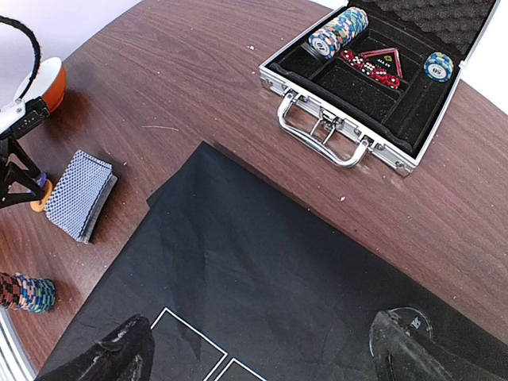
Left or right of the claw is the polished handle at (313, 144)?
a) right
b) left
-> a)
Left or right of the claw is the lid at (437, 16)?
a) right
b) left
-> a)
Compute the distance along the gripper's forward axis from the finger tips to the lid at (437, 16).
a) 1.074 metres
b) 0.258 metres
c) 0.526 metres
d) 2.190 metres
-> b)
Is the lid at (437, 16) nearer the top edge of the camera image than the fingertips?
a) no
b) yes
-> b)
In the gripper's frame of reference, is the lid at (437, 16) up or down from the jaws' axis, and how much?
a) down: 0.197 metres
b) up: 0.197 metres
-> b)
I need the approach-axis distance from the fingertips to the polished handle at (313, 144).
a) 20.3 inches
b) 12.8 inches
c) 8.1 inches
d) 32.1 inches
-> c)
